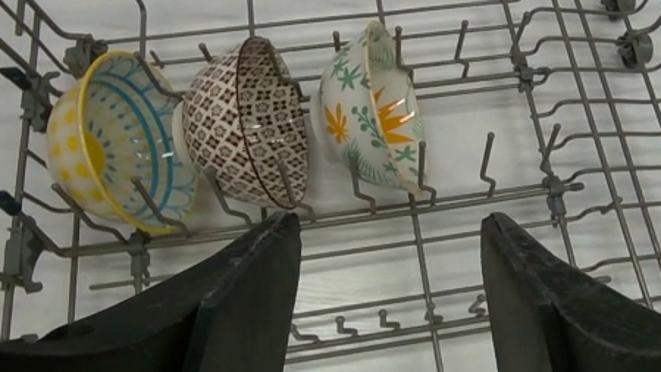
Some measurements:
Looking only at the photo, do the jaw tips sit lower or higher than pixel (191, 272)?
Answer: The jaw tips are higher in the photo.
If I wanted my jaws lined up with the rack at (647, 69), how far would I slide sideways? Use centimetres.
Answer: Roughly 20.3cm to the right for the rack at (647, 69).
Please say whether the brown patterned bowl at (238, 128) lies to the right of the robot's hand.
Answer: No.
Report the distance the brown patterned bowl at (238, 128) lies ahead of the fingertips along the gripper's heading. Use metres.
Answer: Around 0.137m forward.
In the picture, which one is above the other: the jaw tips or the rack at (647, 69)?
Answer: In the picture, the rack at (647, 69) is above the jaw tips.
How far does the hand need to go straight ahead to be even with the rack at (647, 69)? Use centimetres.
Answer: 28.0cm in the pointing direction.
